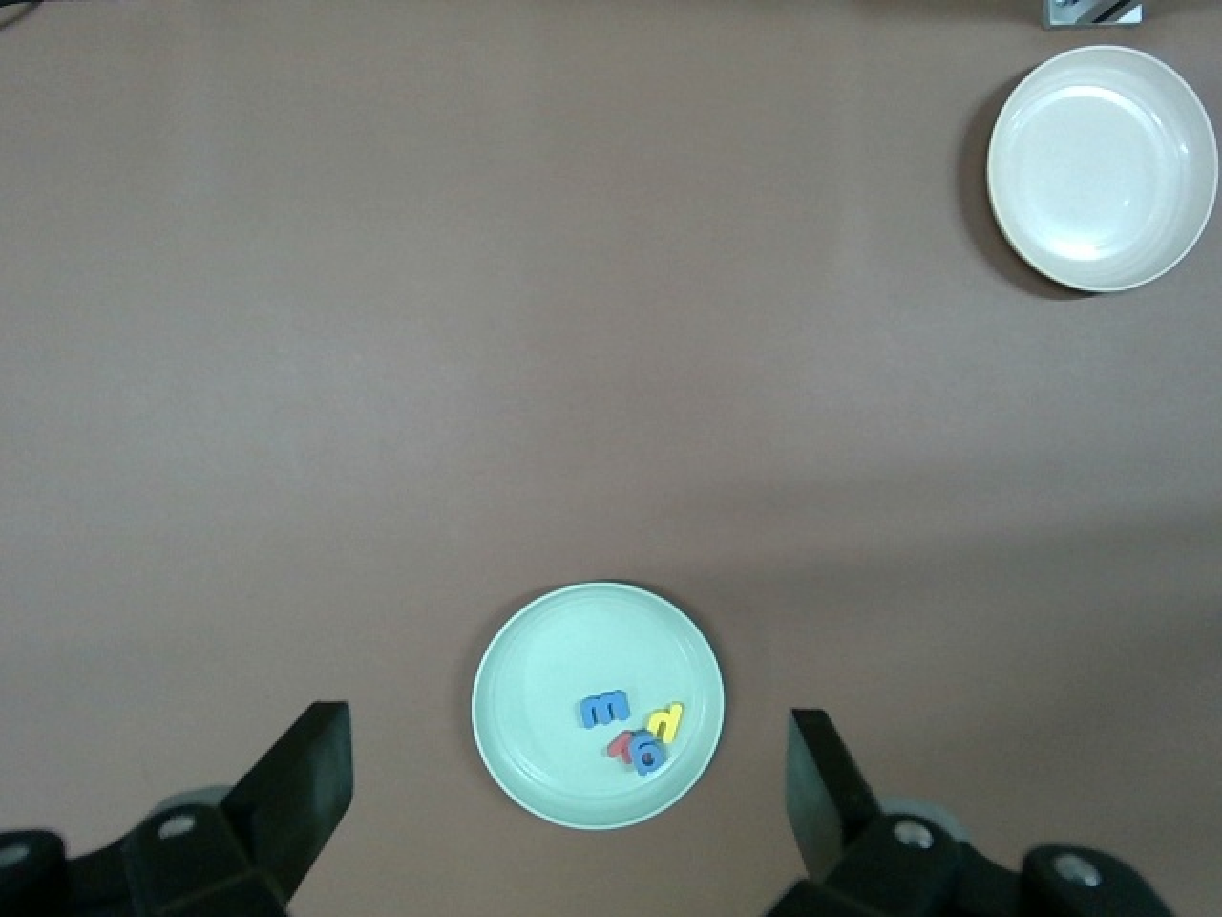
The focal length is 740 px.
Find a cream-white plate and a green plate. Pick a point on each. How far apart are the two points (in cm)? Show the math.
Cream-white plate: at (1100, 148), depth ~ 62.0 cm
Green plate: at (583, 640), depth ~ 60.3 cm
Offset in the image plane ~ 60.0 cm
Depth offset = 62.0 - 60.3 = 1.7 cm
Total distance = sqrt(offset in the image plane**2 + depth offset**2) = sqrt(60.0**2 + 1.7**2) = 60.0 cm
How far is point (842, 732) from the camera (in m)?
0.627
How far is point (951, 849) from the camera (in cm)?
10.2
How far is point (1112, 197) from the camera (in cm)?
62.3
